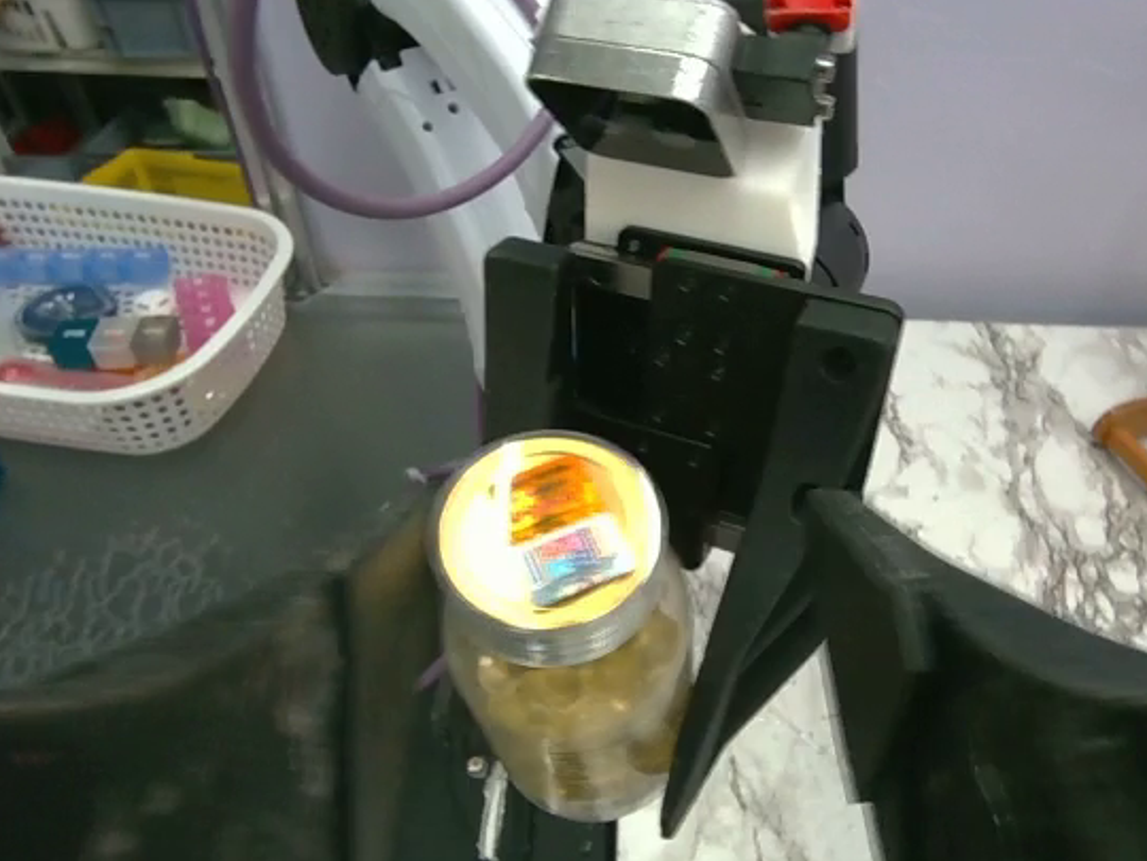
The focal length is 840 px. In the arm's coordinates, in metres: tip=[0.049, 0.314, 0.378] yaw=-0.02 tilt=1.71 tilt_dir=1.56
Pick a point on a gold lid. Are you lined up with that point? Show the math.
Gold lid: at (540, 492)
Where the gripper would land if lowered straight down: (626, 504)
Gap right in the image: about -0.015 m
Gap up in the image: about 0.001 m
Image right, in the arm's axes = (cos(yaw), sin(yaw)) = (cos(-0.02), sin(-0.02)) = (1.000, -0.020)
Image up, in the arm's axes = (-sin(yaw), cos(yaw)) = (0.020, 1.000)
Move = gap right * image right + gap up * image up = -0.015 * (1.000, -0.020) + 0.001 * (0.020, 1.000) = (-0.015, 0.001) m
Goal = tip + move = (0.049, 0.314) + (-0.015, 0.001) = (0.034, 0.315) m
Distance to move = sqrt((-0.015)^2 + 0.001^2) = 0.015 m
Lined up (within 0.02 m)? 0.015 < 0.02, so yes
